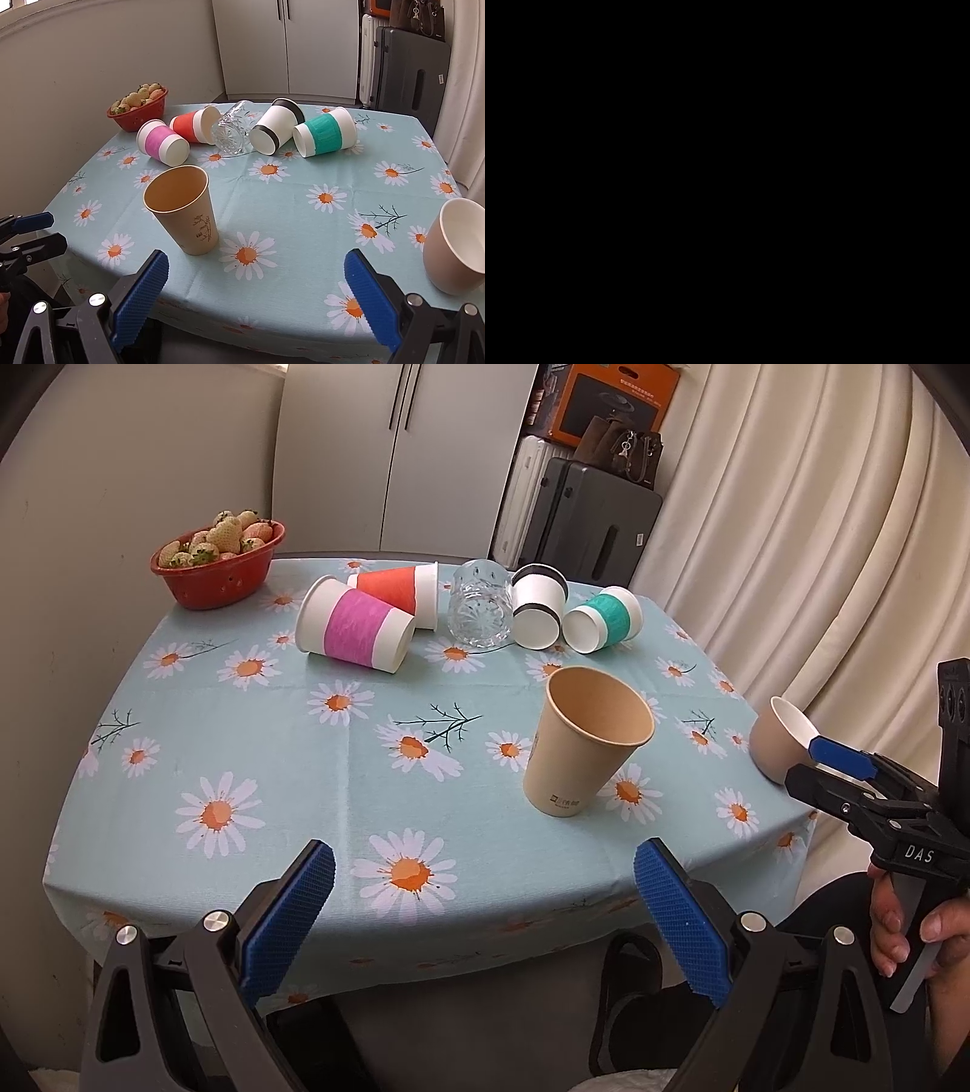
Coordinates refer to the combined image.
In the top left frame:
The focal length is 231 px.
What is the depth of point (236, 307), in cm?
21.1
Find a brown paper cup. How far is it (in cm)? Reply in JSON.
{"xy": [186, 215], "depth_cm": 20.6}
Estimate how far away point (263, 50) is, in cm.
143.0
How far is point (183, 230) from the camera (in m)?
0.222
